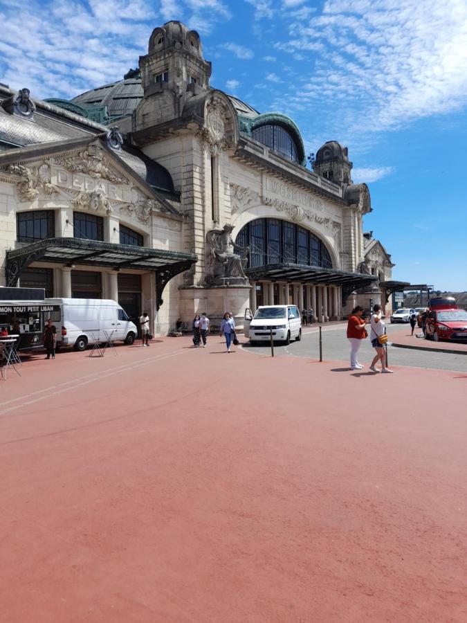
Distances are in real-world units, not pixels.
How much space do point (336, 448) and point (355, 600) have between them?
299 cm

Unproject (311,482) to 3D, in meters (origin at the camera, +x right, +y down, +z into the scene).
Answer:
(0.81, 1.77, 4.80)

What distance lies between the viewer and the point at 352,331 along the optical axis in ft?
40.4

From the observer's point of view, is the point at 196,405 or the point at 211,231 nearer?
the point at 196,405

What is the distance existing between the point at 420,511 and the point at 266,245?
121ft

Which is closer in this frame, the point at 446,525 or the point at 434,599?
the point at 434,599

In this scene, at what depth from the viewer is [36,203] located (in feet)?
71.6

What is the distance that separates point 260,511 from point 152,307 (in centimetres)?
2454

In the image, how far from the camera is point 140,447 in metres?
6.04

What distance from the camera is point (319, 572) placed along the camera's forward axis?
3.22 meters

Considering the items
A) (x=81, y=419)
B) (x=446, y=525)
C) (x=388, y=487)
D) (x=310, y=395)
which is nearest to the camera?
(x=446, y=525)

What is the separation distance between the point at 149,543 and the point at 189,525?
41 centimetres

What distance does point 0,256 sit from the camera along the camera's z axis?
2019cm

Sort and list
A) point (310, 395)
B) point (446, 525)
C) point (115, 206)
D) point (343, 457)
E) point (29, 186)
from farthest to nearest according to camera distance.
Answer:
point (115, 206), point (29, 186), point (310, 395), point (343, 457), point (446, 525)

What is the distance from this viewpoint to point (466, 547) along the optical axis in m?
3.51

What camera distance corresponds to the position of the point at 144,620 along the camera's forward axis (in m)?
2.76

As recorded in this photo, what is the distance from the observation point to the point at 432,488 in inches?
180

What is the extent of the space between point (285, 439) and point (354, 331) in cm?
661

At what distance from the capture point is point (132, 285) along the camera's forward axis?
28.1m

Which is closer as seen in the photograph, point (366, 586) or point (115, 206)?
point (366, 586)

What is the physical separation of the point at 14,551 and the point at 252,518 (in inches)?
74.7

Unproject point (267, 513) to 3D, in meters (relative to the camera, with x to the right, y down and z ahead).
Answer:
(0.30, 1.79, 4.12)

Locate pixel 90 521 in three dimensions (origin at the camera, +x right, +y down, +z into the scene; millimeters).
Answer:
(-1243, 1822, 4023)
